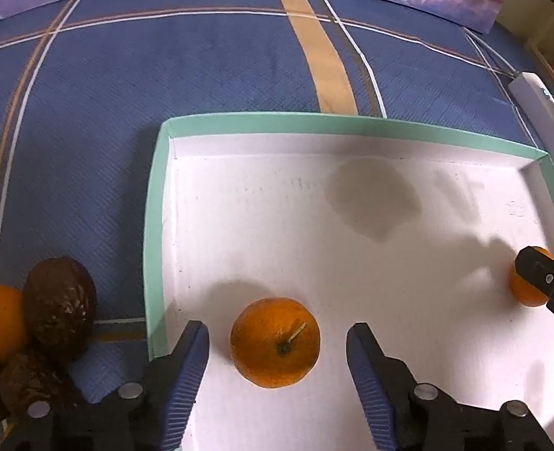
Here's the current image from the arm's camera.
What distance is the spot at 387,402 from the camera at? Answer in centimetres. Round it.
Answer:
Depth: 7 cm.
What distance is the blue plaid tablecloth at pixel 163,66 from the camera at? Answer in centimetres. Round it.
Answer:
Depth: 18 cm.
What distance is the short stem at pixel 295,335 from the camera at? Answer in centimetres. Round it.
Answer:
Depth: 11 cm.
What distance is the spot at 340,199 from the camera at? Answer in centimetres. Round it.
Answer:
Depth: 17 cm.
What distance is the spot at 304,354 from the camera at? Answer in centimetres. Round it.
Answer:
Depth: 11 cm.
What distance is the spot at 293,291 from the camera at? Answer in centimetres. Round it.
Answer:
Depth: 15 cm.
